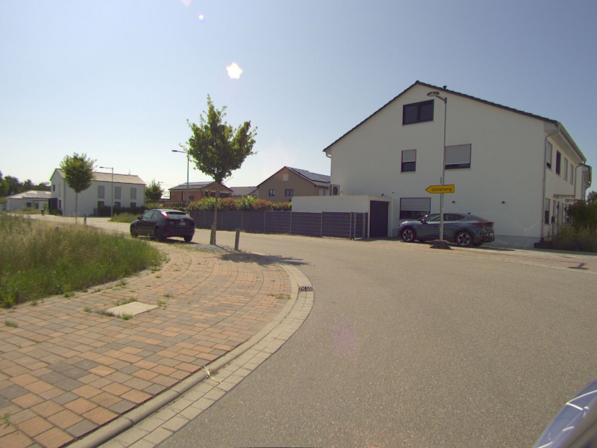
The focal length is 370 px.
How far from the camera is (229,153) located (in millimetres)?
14024

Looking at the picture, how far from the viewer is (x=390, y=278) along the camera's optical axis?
912cm

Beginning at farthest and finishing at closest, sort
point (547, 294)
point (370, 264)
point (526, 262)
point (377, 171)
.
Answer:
1. point (377, 171)
2. point (526, 262)
3. point (370, 264)
4. point (547, 294)

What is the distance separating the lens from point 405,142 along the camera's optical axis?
2333 cm

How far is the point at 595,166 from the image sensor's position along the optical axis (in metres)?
34.0

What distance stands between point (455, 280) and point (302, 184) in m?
56.7

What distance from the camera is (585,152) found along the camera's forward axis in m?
26.6

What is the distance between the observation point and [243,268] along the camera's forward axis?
9797mm

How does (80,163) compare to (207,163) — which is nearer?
(207,163)

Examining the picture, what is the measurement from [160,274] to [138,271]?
1.78 feet

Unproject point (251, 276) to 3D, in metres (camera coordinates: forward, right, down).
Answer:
(8.78, -1.12, 1.19)

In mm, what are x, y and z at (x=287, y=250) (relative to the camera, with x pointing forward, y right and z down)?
(14920, -444, 1018)

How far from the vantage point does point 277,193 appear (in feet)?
224

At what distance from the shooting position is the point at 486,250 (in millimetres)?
15289

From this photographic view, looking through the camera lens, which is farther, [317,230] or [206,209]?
[206,209]

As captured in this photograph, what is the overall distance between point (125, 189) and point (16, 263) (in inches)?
2636

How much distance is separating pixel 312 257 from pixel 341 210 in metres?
10.4

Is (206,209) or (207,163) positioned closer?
(207,163)

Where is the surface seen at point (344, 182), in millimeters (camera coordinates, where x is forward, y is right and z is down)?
(26267, 3237, -2808)

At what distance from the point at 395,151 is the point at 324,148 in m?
5.44

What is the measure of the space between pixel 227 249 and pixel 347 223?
8700 millimetres

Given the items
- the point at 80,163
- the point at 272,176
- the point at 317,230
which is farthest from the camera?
the point at 272,176

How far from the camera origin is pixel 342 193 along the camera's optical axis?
86.5ft
